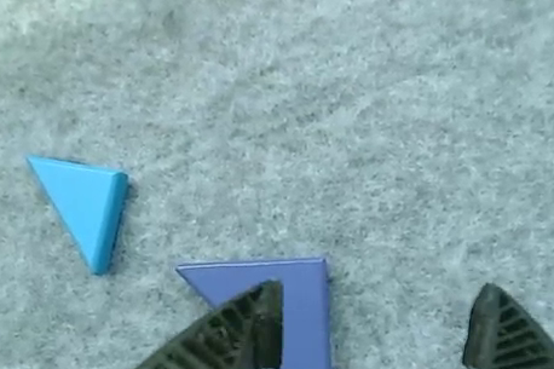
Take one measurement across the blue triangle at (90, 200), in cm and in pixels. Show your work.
Physical span ≈ 2.4 cm
Endpoints: (61, 218), (128, 179)
Apparent span = √((128 − 61)² + (218 − 179)²) = 78 px
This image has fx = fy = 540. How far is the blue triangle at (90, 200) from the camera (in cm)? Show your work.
Distance = focal length × physical span ÷ apparent span = 540 × 2.4 ÷ 78 = 16.6 cm
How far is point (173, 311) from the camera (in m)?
0.177
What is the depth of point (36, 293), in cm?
18.3
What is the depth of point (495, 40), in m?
0.181
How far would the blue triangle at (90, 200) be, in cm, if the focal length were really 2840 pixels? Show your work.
Distance = focal length × physical span ÷ apparent span = 2840 × 2.4 ÷ 78 = 87.4 cm
